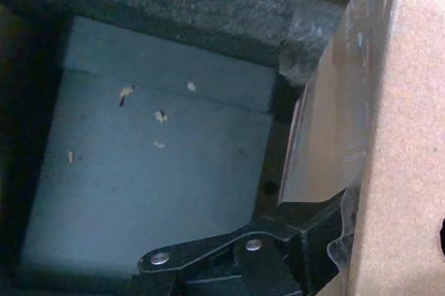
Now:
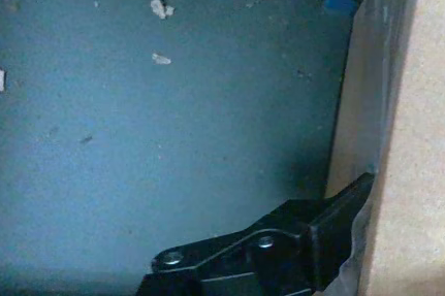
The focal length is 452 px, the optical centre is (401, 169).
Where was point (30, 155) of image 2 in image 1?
[82, 197]
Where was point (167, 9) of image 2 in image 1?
[164, 117]
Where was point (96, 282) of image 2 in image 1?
[113, 271]
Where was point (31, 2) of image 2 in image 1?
[90, 115]
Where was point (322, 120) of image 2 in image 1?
[253, 179]
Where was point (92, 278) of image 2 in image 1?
[111, 269]
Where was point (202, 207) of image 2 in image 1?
[178, 229]
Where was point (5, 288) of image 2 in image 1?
[63, 272]
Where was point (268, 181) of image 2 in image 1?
[219, 214]
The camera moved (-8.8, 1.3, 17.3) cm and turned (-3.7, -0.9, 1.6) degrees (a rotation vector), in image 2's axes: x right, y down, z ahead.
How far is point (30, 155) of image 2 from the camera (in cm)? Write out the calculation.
Same point in image 1: (82, 197)
Lens distortion: too large to triangulate
Depth ≈ 21.0 cm
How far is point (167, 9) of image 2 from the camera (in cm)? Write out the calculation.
Same point in image 1: (164, 117)
Lens distortion: small
Without the rotation = (164, 117) rotated by (3.7, 0.9, -1.6) degrees = (169, 94)
Disparity in y = 94 - 9 = 85 px
Pixels from centre = 94 - 169 = -75 px
Depth = (focal length × move down - pixels from centre × move ahead) / disparity = (452 × 1.3 - (-75) × 17.3) / 85 = (587.6 - (-1297.5)) / 85 = 1885.1 / 85 = 22.2 cm
